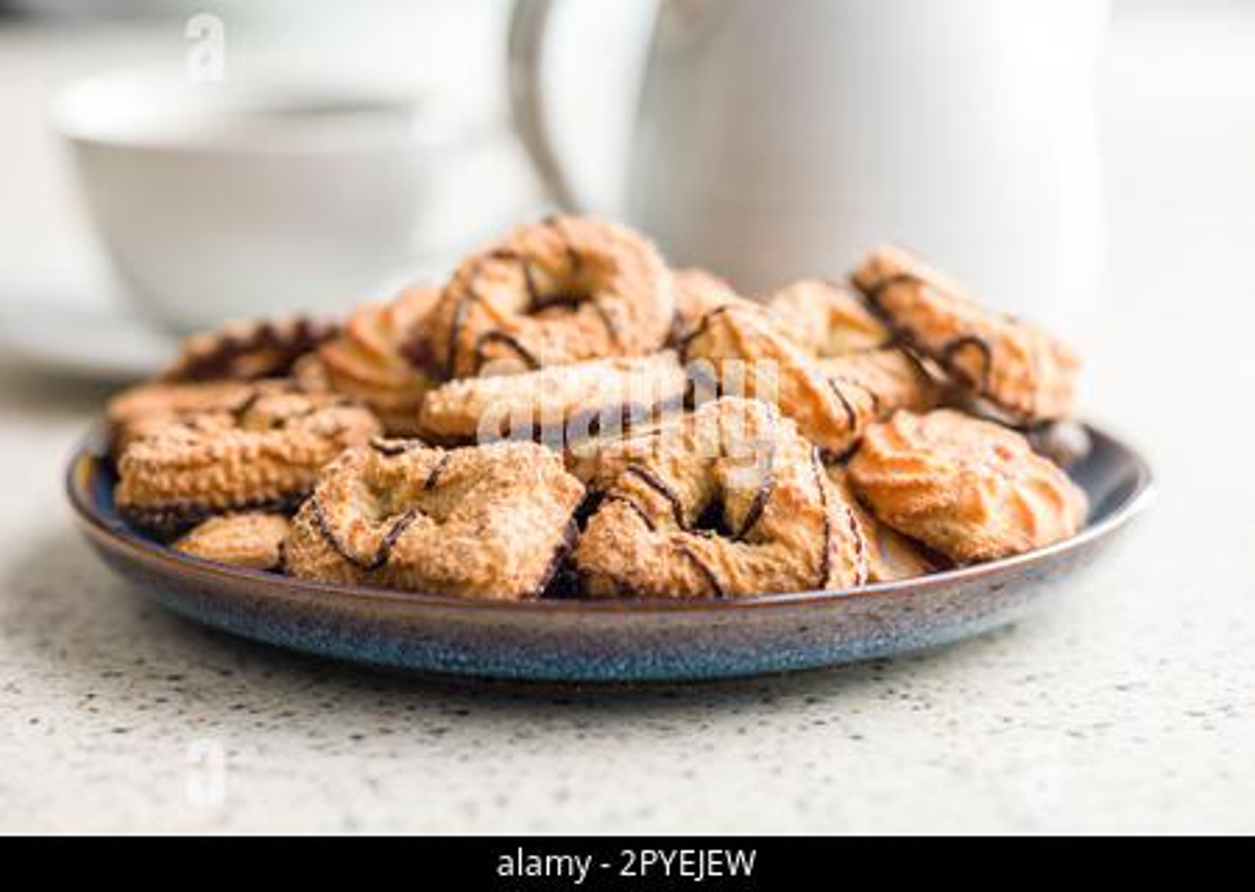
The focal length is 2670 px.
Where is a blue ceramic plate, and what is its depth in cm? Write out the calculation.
Position in the image: (612, 623)
Edge pixels: (118, 572), (1147, 497)
Span in pixels = sqrt((1147 - 118)^2 + (572 - 497)^2) = 1032 px
Physical span: about 19.0 cm
Depth = focal length * physical span / span in pixels = 2670 * 19.0 / 1032 = 49.2 cm
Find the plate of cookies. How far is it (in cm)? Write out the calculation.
Position in the image: (612, 469)
Edge pixels: (68, 486), (1139, 461)
Span in pixels = sqrt((1139 - 68)^2 + (486 - 461)^2) = 1071 px
Physical span: about 21.3 cm
Depth = focal length * physical span / span in pixels = 2670 * 21.3 / 1071 = 53.1 cm
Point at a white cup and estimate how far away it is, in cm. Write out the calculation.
Position in the image: (249, 190)
Edge pixels: (79, 177), (422, 202)
Span in pixels = sqrt((422 - 79)^2 + (202 - 177)^2) = 344 px
Physical span: about 10.4 cm
Depth = focal length * physical span / span in pixels = 2670 * 10.4 / 344 = 80.7 cm
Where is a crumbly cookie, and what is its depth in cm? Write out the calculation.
Position in the image: (439, 519)
Edge pixels: (294, 528), (575, 508)
Span in pixels = sqrt((575 - 294)^2 + (528 - 508)^2) = 282 px
Physical span: about 5.4 cm
Depth = focal length * physical span / span in pixels = 2670 * 5.4 / 282 = 51.1 cm
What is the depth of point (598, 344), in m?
0.560
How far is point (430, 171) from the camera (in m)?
0.817
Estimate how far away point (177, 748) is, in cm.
49.7
